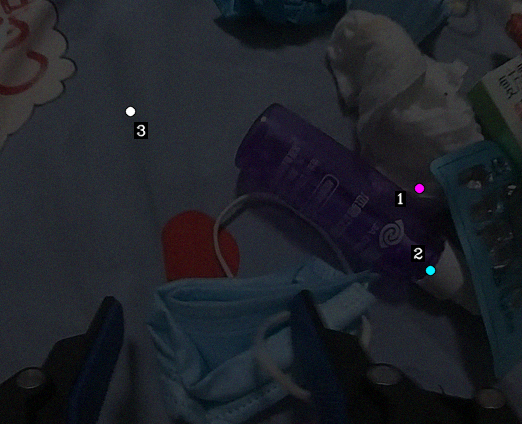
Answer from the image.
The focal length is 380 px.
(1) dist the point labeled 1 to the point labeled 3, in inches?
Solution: 5.4 in
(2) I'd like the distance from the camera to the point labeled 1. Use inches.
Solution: 6.2 in
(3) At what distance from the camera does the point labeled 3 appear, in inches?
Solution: 6.8 in
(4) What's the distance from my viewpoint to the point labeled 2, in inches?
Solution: 5.6 in
